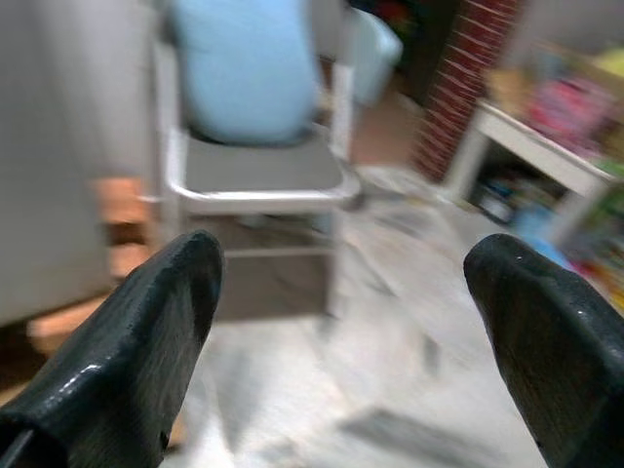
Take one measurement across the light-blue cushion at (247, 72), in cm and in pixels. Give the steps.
True span: about 30.0 cm
Opposite edges: (182, 72), (318, 72)
Span in the image = 318 - 182 = 136 px
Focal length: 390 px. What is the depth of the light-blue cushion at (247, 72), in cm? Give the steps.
Depth = focal length * true span / span in the image = 390 * 30.0 / 136 = 86.0 cm
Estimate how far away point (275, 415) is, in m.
0.861
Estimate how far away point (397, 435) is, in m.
0.868
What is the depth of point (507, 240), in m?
0.092
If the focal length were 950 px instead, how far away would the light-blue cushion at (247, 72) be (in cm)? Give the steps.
Depth = focal length * true span / span in the image = 950 * 30.0 / 136 = 209.6 cm
